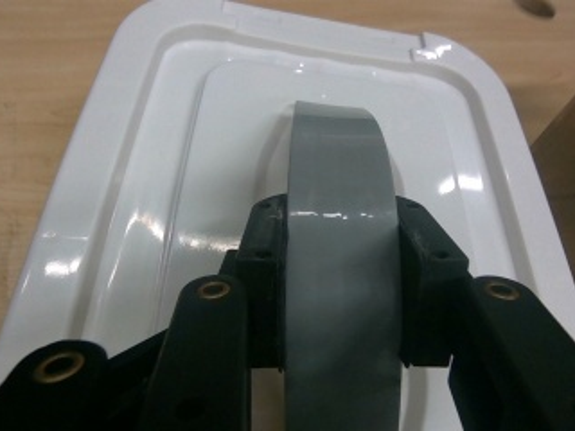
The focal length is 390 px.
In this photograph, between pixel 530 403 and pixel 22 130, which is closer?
pixel 530 403

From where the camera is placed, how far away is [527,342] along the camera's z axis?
58 millimetres

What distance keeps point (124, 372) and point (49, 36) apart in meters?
0.277

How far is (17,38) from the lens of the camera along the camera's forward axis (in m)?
0.256

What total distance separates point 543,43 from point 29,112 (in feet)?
1.422

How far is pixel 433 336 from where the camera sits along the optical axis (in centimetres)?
7.8

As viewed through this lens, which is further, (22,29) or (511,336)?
(22,29)

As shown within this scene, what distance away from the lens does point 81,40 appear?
0.868ft

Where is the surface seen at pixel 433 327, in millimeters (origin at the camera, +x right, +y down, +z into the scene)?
(30, 23, 78)

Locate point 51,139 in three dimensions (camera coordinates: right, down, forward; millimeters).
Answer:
(-133, -43, 223)

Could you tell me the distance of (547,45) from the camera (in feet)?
1.199

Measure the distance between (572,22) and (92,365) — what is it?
522mm

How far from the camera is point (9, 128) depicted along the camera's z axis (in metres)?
0.222

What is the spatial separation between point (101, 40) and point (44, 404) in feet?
0.906

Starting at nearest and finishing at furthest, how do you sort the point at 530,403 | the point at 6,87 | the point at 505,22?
the point at 530,403
the point at 6,87
the point at 505,22

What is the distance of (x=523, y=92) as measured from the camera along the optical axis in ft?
1.057

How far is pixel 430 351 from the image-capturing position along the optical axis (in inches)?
3.11

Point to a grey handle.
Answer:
[336,216]
